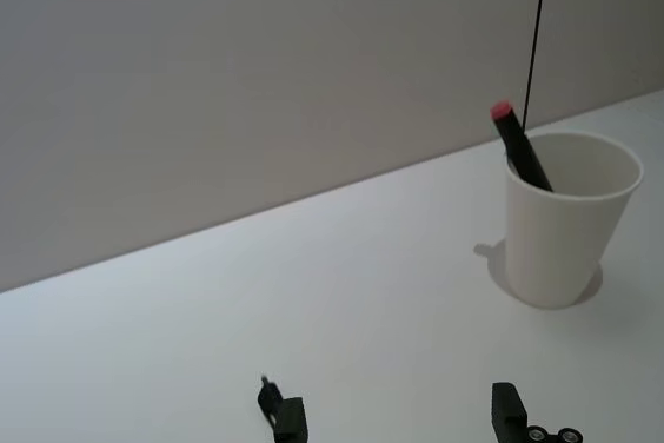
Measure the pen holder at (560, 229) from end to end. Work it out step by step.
True span: about 14.5 cm
Endpoints: (514, 292), (593, 134)
Span in the image = sqrt((593 - 514)^2 + (292 - 134)^2) = 177 px
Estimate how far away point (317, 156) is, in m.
0.519
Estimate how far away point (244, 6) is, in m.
0.401
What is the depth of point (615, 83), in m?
0.650
